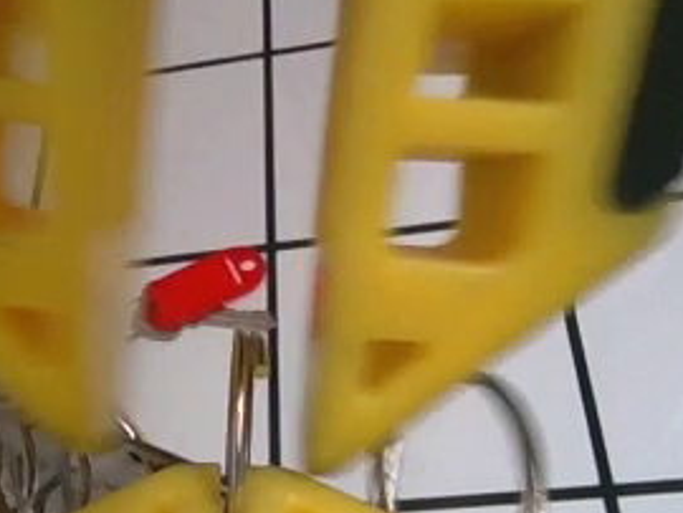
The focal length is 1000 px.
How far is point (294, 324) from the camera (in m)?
0.35
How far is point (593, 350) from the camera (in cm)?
32.1
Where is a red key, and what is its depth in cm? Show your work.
Pixel: (198, 289)
Endpoints: (144, 317), (261, 258)
Apparent size = sqrt((261 - 144)^2 + (317 - 258)^2) = 131 px
True size ≈ 4.8 cm
Distance from the camera = focal length * true size / apparent size = 1000 * 4.8 / 131 = 36.6 cm
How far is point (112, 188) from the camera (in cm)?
8.2
